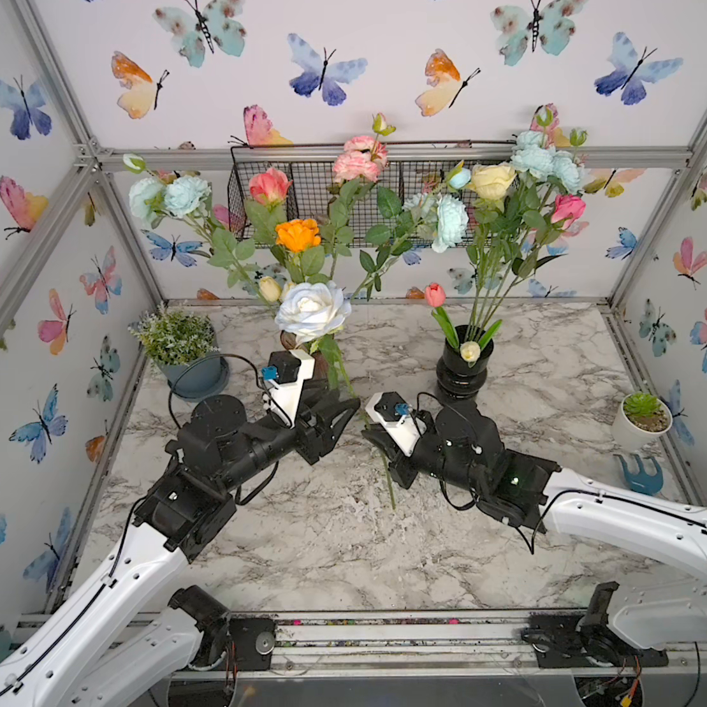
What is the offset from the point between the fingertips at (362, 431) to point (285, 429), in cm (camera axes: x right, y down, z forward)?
-9.4, -3.0, -15.3
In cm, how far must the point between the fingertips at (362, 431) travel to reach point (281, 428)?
18.6
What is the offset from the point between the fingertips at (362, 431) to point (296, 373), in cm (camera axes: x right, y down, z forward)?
-7.7, -10.1, -17.6
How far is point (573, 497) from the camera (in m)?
0.533
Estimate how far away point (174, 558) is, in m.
0.484
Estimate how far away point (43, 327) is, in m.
0.856
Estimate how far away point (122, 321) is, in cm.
110.4
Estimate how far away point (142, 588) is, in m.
0.468
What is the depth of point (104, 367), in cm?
104.3
